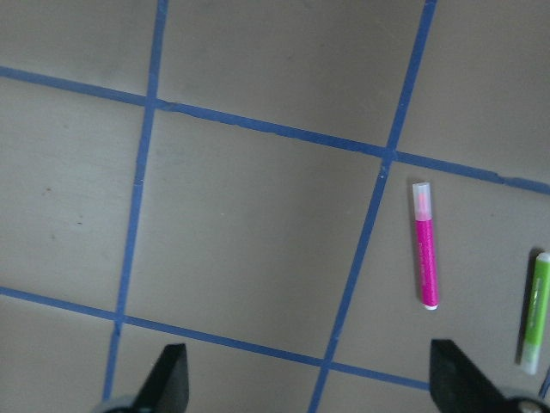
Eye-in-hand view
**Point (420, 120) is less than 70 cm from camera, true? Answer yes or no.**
Yes

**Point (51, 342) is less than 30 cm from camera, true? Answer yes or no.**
No

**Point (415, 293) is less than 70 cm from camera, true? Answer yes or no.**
Yes

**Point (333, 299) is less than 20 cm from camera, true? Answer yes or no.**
No

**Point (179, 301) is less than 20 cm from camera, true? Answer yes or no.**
No

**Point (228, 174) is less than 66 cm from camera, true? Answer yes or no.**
Yes

